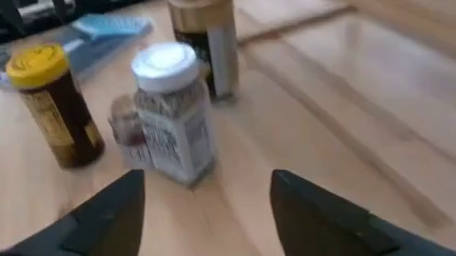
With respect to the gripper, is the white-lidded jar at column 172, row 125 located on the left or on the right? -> left
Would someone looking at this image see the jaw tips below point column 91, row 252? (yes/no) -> No
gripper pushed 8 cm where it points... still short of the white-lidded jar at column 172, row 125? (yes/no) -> Yes
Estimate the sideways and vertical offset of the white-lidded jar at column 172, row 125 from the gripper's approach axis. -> 1.6 cm to the left, 2.6 cm down
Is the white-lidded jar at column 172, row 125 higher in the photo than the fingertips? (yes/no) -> Yes
